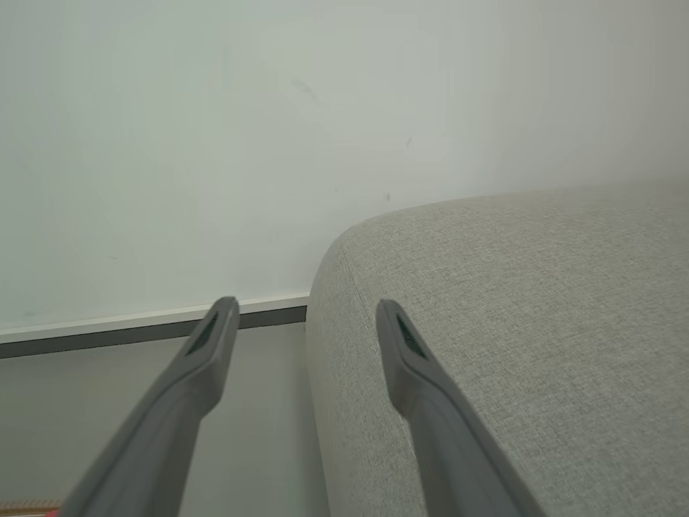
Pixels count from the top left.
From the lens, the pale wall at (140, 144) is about 49.0 centimeters away.
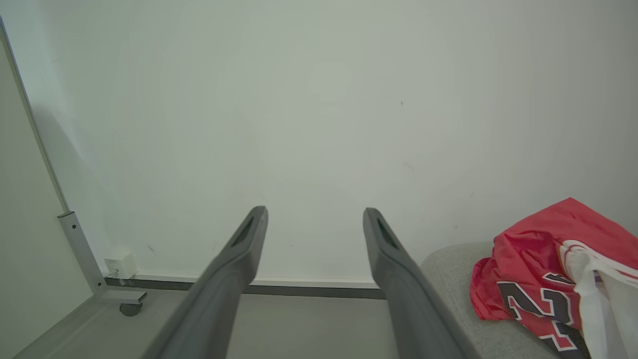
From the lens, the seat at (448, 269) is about 40.1 centimeters away.
